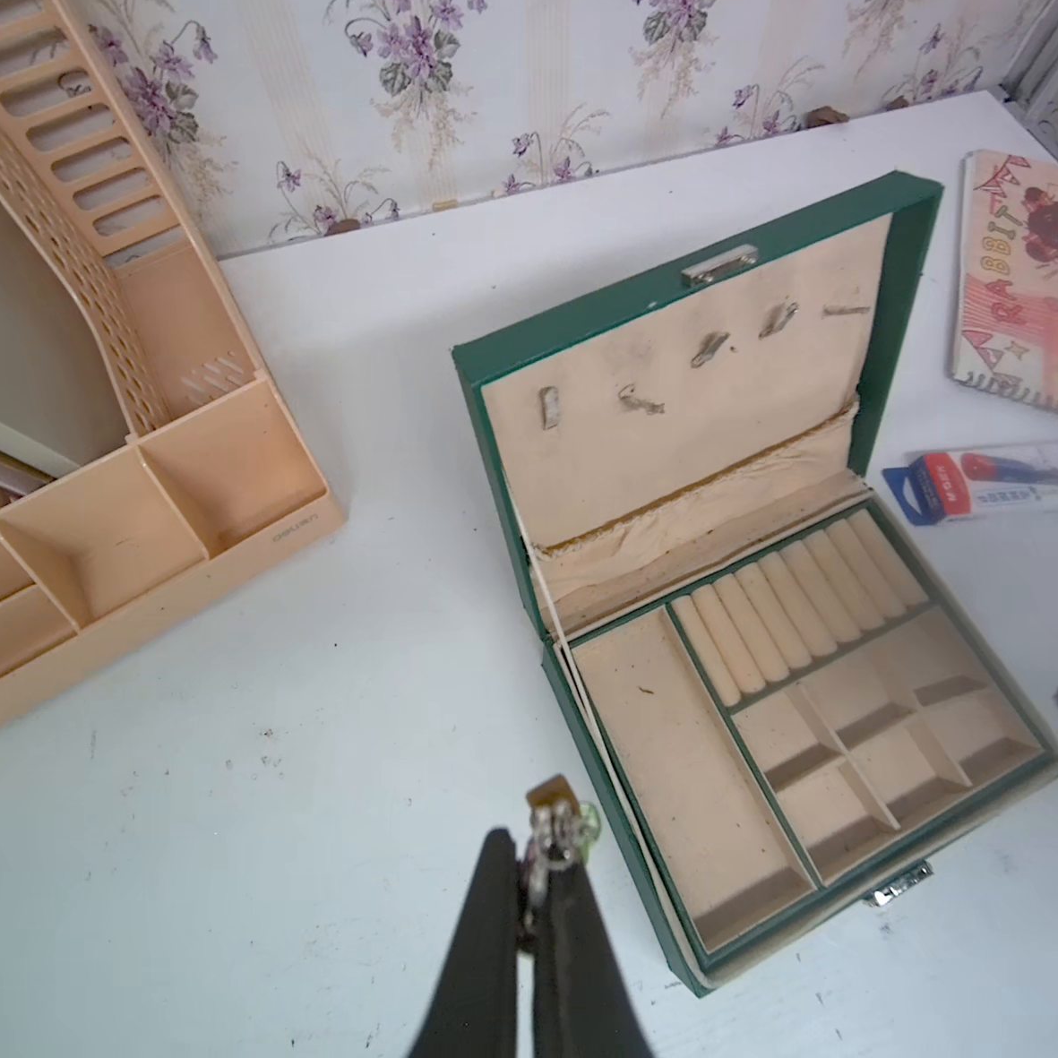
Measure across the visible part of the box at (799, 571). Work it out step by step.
Actual size ~ 29.2 cm
Edges: (676, 261), (915, 863)
Size in pixels = sqrt((915 - 676)**2 + (863 - 261)**2) = 648 px
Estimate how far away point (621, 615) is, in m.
0.350
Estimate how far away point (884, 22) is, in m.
0.591
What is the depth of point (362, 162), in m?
0.551
